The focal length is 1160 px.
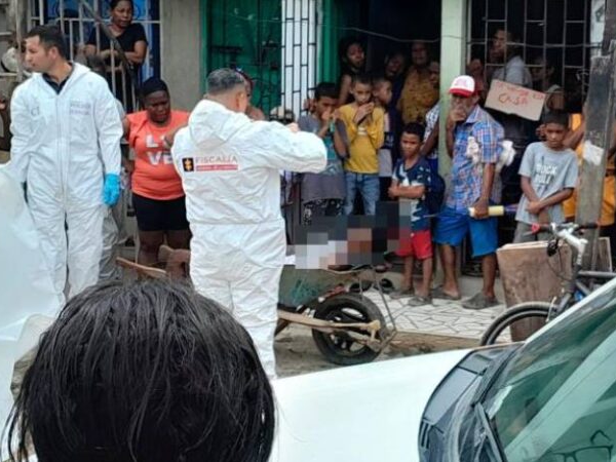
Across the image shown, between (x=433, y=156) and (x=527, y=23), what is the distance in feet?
3.95

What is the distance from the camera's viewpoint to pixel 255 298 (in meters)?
6.32

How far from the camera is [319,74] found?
9102 mm

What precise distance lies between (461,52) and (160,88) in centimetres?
220

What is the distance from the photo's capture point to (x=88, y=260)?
7715mm

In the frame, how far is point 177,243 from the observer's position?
8368 mm

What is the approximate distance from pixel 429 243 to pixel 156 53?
3.00m

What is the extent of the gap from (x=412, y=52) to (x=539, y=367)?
264 inches

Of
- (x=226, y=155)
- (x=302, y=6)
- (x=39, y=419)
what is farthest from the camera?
(x=302, y=6)

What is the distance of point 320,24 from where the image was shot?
358 inches

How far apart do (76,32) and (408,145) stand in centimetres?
312

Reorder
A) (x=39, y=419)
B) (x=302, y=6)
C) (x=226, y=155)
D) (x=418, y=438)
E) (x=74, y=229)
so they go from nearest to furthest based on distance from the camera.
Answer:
(x=39, y=419) < (x=418, y=438) < (x=226, y=155) < (x=74, y=229) < (x=302, y=6)

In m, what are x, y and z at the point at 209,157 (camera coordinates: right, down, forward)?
(-0.52, -0.39, 6.17)

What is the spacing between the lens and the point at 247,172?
20.1ft

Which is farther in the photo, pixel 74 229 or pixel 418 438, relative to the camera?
pixel 74 229

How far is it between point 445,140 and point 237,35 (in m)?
2.15

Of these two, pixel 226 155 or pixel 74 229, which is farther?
pixel 74 229

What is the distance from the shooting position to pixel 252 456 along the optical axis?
1.52 metres

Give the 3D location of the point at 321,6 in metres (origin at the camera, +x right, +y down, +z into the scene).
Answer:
(0.11, -1.76, 9.10)

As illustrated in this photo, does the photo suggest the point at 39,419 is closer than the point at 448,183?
Yes

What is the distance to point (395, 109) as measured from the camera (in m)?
8.96

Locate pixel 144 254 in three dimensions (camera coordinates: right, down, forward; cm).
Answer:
(-118, 17, 840)

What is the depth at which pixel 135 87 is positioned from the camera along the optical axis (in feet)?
31.1
